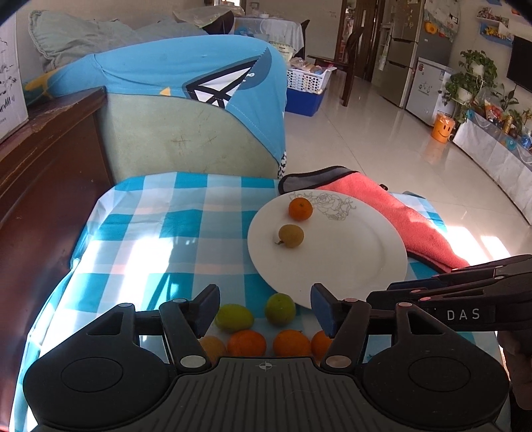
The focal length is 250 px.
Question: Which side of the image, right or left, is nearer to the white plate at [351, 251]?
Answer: Right.

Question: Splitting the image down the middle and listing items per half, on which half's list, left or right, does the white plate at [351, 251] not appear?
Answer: Left.

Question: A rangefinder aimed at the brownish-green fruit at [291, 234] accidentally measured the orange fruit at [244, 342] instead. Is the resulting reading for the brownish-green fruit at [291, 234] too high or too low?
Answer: Too low.

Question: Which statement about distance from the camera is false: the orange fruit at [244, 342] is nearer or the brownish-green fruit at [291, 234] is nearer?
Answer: The brownish-green fruit is nearer.

